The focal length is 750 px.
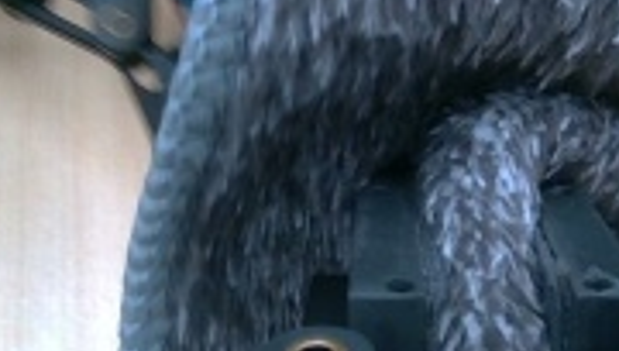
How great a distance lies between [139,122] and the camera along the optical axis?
0.269 metres

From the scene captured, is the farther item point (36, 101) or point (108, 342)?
point (36, 101)

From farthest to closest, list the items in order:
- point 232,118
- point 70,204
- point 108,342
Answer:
1. point 70,204
2. point 108,342
3. point 232,118

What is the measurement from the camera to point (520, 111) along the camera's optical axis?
9.0cm

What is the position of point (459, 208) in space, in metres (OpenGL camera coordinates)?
(0.017, -0.004, -0.084)

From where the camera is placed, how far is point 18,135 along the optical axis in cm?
26.8

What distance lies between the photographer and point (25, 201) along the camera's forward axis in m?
0.248

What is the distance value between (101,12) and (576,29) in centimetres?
8.9

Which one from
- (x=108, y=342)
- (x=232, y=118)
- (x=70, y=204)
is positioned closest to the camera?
(x=232, y=118)

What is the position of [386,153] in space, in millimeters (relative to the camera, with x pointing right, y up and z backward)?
(10, 3, -93)

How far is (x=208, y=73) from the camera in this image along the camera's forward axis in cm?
8.4

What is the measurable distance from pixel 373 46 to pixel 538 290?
0.107 feet

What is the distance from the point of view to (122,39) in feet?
0.465

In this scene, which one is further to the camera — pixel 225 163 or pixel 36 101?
pixel 36 101

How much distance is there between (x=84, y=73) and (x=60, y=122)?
0.083 ft

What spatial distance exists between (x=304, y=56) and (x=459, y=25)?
1.8 centimetres

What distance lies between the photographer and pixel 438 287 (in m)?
0.081

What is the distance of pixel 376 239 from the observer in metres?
0.085

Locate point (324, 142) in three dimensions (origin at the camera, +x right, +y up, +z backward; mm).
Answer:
(2, 4, -88)

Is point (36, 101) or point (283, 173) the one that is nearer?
point (283, 173)

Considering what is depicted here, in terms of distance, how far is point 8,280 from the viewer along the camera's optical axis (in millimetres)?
227
